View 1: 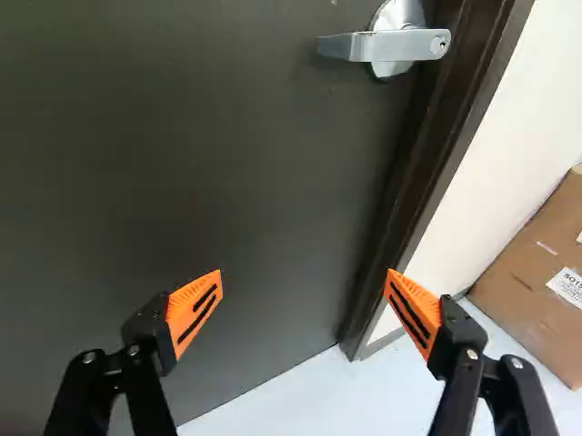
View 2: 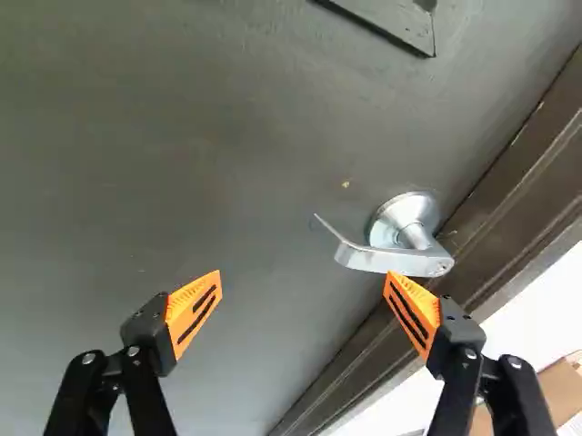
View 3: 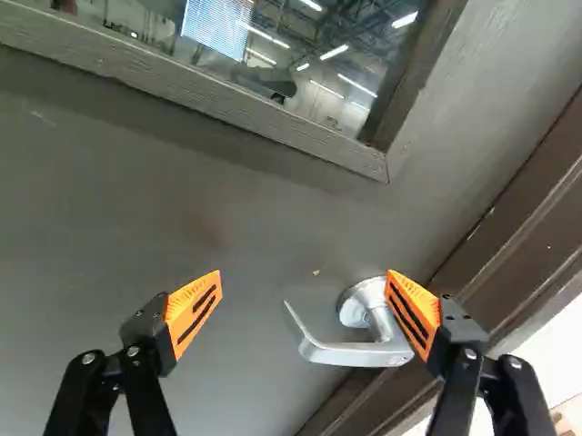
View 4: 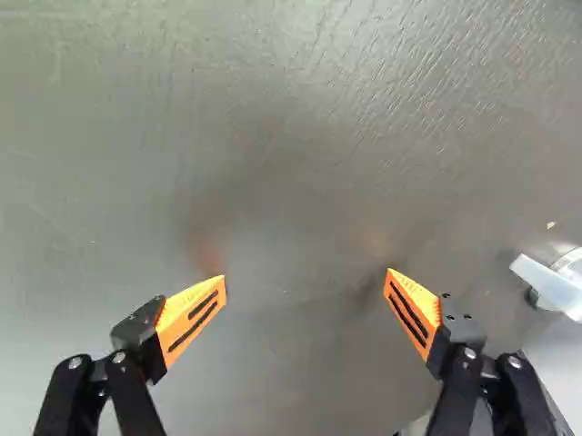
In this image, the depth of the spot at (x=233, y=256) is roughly 6.9 inches.
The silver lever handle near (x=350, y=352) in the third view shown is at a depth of 7.6 inches.
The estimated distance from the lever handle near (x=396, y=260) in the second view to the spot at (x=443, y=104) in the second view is 5.6 inches.
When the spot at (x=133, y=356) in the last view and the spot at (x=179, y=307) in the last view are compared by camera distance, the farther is the spot at (x=179, y=307) in the last view.
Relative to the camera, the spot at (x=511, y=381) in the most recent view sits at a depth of 3.6 inches.
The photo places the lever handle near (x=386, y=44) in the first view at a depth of 7.8 inches.
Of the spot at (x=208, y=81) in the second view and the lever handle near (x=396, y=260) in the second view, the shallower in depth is the spot at (x=208, y=81) in the second view.
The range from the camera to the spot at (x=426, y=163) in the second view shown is 8.5 inches.
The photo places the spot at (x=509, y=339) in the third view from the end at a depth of 13.9 inches.
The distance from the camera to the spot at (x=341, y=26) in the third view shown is 6.1 inches.
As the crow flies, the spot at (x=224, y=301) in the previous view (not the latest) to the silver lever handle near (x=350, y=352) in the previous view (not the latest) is 5.2 inches.
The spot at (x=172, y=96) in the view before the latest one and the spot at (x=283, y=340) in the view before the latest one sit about 10.8 inches from each other.
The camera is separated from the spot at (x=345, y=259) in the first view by 20.4 inches.
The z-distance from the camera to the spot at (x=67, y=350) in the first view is 13.1 inches.
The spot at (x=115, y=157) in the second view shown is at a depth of 6.5 inches.
